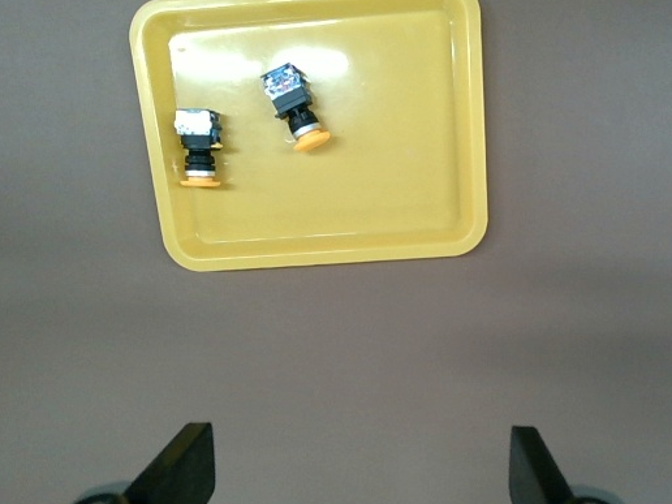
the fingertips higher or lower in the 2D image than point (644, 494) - higher
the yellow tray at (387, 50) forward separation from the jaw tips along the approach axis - 36.7 centimeters
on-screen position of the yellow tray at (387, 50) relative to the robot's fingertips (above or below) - above
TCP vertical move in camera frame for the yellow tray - up
